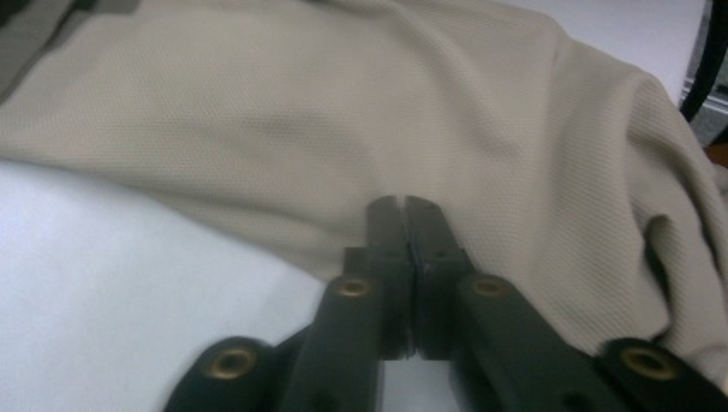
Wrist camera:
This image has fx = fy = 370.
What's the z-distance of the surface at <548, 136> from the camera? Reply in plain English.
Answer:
Roughly 11.9 centimetres.
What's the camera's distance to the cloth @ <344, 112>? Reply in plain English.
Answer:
11.6 centimetres or so.
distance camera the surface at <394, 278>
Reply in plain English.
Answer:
It's 7.6 centimetres away.
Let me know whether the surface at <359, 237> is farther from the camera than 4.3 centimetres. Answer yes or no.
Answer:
yes
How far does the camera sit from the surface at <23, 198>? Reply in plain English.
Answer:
Its depth is about 12.1 centimetres.
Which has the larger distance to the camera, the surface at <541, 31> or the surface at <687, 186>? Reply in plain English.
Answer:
The surface at <541, 31> is further.
